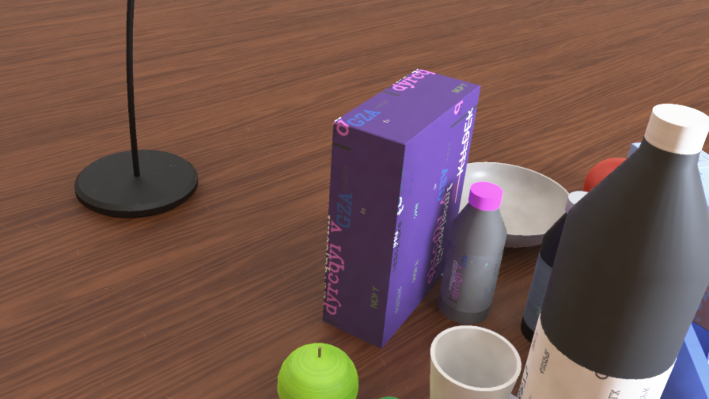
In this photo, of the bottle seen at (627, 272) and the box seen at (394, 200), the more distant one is the box.
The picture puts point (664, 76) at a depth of 1327 mm.
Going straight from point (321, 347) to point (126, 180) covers 401 mm.
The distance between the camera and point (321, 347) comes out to 558 mm.
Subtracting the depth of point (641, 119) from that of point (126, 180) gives -308 mm.
